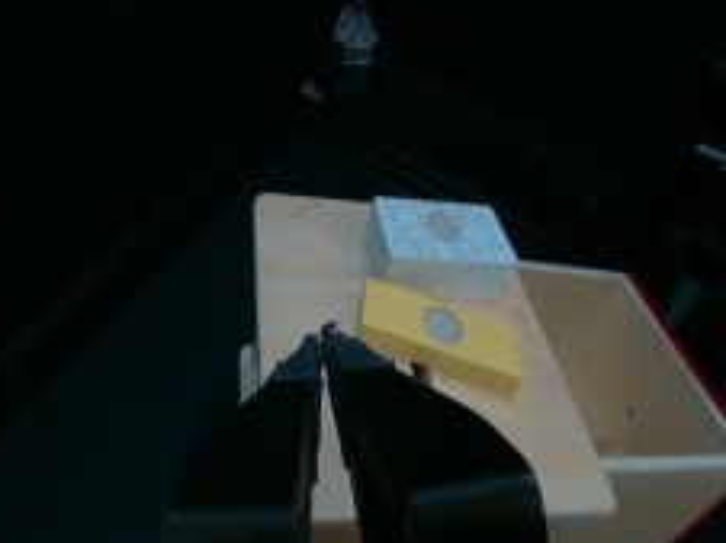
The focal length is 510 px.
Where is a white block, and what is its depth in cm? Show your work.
Location: (432, 249)
Opposite edges: (366, 242), (517, 256)
Span in the image = sqrt((517 - 366)**2 + (256 - 242)**2) = 152 px
True span ~ 7.5 cm
Distance = focal length * true span / span in the image = 510 * 7.5 / 152 = 25.2 cm
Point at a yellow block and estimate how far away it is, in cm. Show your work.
Location: (399, 322)
Opposite edges: (363, 310), (519, 362)
Span in the image = sqrt((519 - 363)**2 + (362 - 310)**2) = 164 px
True span ~ 7.1 cm
Distance = focal length * true span / span in the image = 510 * 7.1 / 164 = 22.1 cm
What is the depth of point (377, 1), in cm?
64.0
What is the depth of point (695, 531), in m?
0.326
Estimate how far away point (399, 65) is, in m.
0.635
